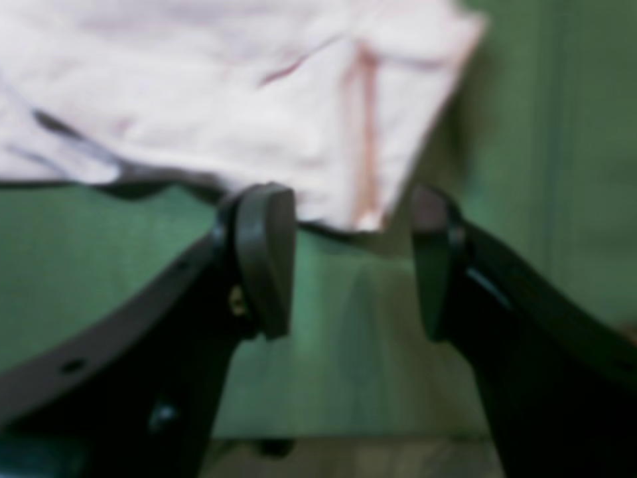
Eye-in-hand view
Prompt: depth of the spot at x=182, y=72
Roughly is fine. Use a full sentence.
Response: From where the picture was taken, the spot at x=182, y=72 is about 16 cm away.

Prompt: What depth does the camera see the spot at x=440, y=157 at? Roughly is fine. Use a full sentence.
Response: The camera is separated from the spot at x=440, y=157 by 15 cm.

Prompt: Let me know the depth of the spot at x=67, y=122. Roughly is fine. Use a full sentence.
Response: Looking through the camera, the spot at x=67, y=122 is about 16 cm away.

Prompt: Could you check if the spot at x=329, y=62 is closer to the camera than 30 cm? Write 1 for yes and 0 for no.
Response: 1

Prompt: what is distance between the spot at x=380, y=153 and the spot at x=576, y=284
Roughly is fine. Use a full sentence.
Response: The distance separating the spot at x=380, y=153 and the spot at x=576, y=284 is roughly 10 cm.

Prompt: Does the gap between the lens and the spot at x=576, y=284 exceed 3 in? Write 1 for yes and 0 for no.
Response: 1

